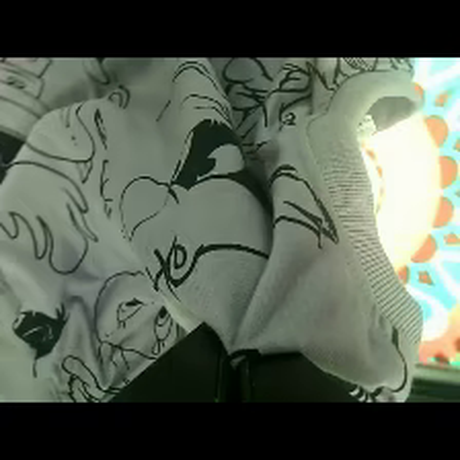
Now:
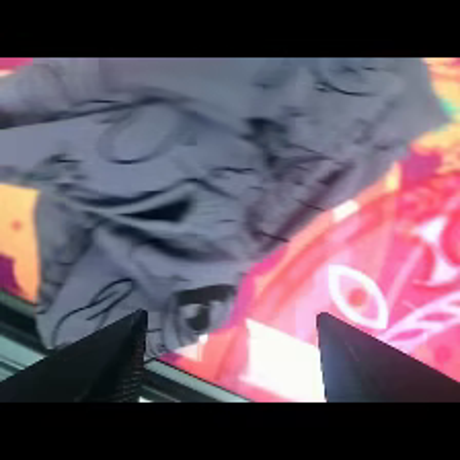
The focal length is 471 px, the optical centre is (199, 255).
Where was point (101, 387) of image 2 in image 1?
on the gripper
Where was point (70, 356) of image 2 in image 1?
on the gripper
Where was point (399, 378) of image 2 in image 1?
on the gripper
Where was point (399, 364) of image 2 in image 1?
on the gripper
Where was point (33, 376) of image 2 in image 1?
on the gripper
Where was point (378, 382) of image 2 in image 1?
on the gripper
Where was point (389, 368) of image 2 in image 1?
on the gripper
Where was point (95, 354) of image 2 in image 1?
on the gripper
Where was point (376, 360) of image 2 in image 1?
on the gripper
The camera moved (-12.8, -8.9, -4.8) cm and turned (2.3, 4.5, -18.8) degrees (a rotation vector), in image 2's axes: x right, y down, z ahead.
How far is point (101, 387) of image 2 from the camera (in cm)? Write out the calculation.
Match in image 1: it moves with the camera, so can't triangulate
Estimated depth ≈ 13.3 cm
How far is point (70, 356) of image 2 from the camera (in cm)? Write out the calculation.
Match in image 1: it moves with the camera, so can't triangulate
Estimated depth ≈ 12.8 cm
